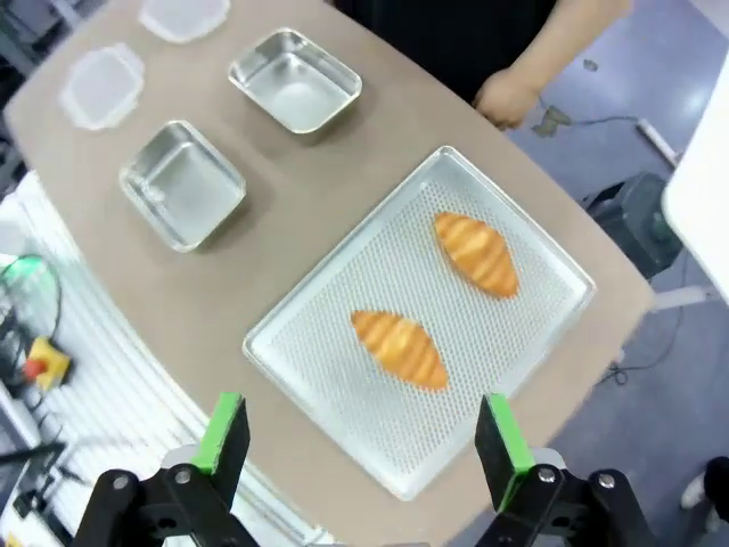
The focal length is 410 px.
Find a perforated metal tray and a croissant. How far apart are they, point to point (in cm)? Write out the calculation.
Perforated metal tray: pixel (403, 432), depth ≈ 51.4 cm
Croissant: pixel (399, 342), depth ≈ 48.4 cm
Offset in the image plane ≈ 12.6 cm
Depth offset = 51.4 - 48.4 = 3.0 cm
Straight-line distance = sqrt(offset in the image plane^2 + depth offset^2) = sqrt(12.6^2 + 3.0^2) = 13.0 cm
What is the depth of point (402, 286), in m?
0.542
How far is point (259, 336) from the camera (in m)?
0.533
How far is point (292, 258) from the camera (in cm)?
55.0
